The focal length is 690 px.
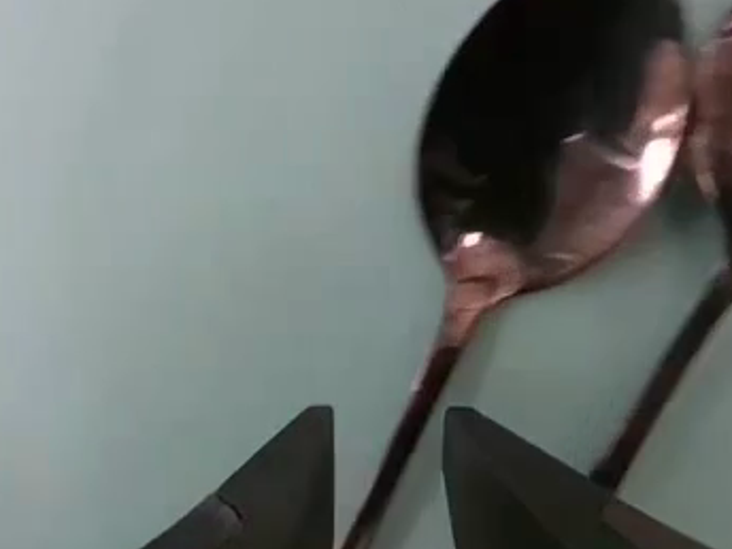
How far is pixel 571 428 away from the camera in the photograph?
119 millimetres

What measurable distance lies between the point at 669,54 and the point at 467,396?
6.2 centimetres

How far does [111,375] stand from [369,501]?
54mm

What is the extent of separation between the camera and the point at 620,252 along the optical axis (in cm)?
11.9

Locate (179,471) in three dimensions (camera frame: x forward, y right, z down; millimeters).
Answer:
(126, -35, 37)

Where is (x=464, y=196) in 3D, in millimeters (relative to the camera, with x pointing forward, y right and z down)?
(115, 16, -13)

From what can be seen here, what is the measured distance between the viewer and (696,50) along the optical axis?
120 millimetres

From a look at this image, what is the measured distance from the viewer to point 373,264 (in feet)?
0.407

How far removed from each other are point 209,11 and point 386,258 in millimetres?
57

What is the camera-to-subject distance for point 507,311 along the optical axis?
121 mm

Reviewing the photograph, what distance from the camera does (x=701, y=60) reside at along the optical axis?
112mm

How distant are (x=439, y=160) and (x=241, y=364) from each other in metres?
0.051

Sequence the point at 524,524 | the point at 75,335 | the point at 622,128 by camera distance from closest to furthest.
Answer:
the point at 524,524 → the point at 622,128 → the point at 75,335

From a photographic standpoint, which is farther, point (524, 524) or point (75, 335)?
point (75, 335)

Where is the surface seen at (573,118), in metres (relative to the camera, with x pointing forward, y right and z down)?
(0.110, 0.032, -0.024)

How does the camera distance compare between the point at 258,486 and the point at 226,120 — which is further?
the point at 226,120

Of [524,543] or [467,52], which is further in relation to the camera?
[467,52]

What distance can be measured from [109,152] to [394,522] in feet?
0.286

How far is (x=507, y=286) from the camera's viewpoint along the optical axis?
0.115 meters

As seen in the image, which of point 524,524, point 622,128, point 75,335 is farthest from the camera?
point 75,335

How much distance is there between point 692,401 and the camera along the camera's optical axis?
0.384 ft

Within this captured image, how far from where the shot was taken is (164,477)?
0.126 meters
